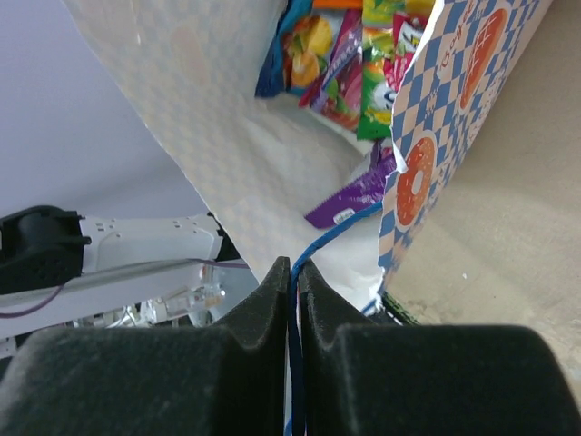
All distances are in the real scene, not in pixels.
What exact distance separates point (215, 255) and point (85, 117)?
0.365m

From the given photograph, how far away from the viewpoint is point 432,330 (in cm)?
3.4

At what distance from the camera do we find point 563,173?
0.973 ft

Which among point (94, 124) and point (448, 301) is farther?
point (94, 124)

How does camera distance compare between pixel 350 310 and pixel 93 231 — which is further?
pixel 93 231

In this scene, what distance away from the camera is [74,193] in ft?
2.364

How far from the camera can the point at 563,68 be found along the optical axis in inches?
11.22

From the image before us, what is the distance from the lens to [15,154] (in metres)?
0.628

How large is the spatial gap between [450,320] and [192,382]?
438mm

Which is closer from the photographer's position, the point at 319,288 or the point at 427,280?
the point at 319,288

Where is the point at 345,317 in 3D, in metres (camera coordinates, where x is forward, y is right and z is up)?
(0.082, 0.011, -0.022)

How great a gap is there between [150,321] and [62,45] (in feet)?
2.039

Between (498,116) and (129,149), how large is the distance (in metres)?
0.668

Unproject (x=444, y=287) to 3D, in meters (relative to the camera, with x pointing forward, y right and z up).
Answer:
(0.413, 0.172, -0.075)

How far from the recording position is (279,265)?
129 millimetres

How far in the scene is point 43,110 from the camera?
2.009 feet

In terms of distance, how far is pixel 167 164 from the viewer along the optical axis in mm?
793

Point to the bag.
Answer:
(227, 173)
